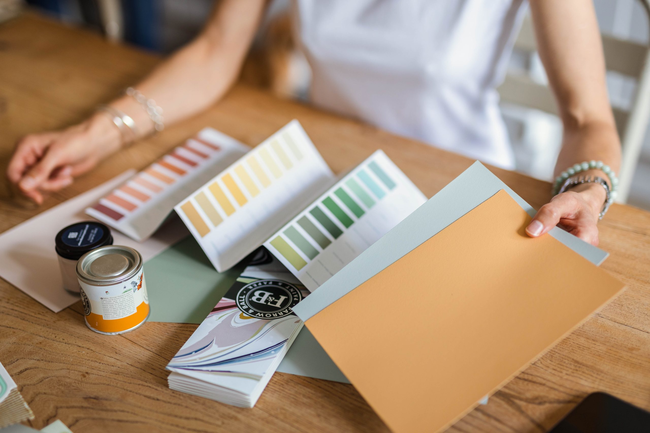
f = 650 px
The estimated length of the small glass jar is 65 mm.
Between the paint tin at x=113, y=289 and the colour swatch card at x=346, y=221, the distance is 229 mm.
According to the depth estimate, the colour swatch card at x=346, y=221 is 643 mm from the camera.
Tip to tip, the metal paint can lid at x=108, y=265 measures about 55 mm.
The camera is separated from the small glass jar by 573 mm.
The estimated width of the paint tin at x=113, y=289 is 54 mm.
